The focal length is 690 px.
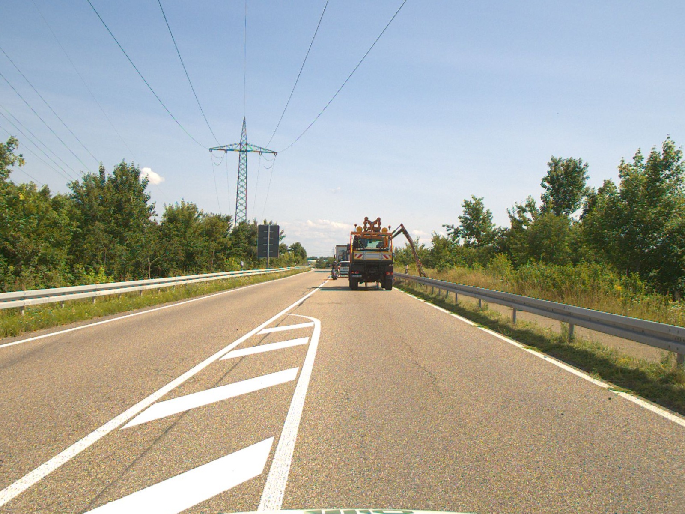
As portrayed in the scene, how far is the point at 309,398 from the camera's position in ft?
25.2

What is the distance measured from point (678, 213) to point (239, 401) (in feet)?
82.7

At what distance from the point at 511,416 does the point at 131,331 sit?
9549 mm

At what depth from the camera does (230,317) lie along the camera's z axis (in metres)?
18.2

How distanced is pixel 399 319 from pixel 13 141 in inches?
571

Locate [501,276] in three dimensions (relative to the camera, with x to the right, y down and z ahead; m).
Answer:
(7.85, 0.91, 34.45)

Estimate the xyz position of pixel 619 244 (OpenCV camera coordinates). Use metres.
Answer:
(11.60, -0.50, 29.33)

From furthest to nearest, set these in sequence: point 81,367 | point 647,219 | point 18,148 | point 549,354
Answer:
point 647,219 > point 18,148 > point 549,354 > point 81,367

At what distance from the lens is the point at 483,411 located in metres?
7.21

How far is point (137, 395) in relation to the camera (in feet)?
25.3

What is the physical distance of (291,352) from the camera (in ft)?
37.4

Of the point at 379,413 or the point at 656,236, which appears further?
the point at 656,236

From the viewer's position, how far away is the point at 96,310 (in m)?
17.5

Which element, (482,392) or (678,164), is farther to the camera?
(678,164)

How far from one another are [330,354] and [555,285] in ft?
59.3

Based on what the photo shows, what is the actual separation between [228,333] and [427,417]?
26.6ft

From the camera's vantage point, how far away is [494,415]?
23.0ft

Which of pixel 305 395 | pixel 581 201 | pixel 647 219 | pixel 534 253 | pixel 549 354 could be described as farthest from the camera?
pixel 581 201

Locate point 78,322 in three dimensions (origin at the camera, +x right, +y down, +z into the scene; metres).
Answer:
(-6.09, 1.45, 15.76)

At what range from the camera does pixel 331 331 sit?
14.8 meters

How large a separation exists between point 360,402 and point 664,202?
74.3 ft

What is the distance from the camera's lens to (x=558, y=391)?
8345 millimetres

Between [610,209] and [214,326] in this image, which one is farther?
[610,209]
